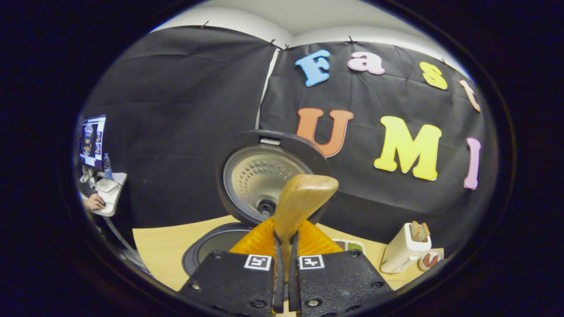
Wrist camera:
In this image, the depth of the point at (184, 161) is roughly 816 millimeters.
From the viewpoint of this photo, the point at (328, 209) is 684 millimeters away.
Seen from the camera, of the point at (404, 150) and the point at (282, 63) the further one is the point at (282, 63).
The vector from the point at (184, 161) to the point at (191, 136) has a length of 203 millimeters.
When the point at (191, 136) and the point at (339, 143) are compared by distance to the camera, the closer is the point at (339, 143).
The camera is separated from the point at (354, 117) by 639 millimeters.
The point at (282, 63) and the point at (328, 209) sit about 1230 millimeters from each other.
